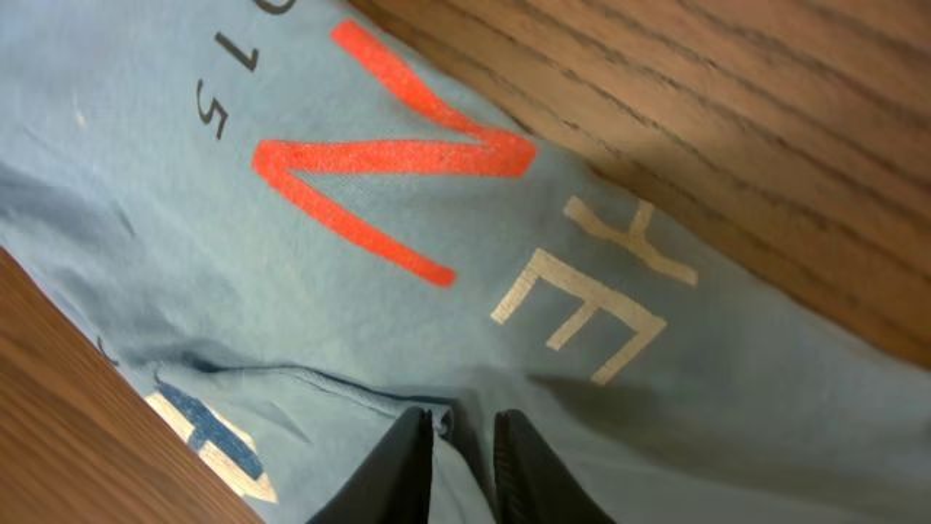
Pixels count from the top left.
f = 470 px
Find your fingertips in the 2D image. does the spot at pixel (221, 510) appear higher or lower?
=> Lower
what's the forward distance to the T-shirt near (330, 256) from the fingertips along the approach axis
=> Approx. 1.2 in
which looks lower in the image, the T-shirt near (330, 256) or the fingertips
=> The fingertips
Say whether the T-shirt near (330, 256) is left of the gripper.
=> Yes
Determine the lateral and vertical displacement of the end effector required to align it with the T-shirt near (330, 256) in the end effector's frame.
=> 1.2 in left, 1.0 in up
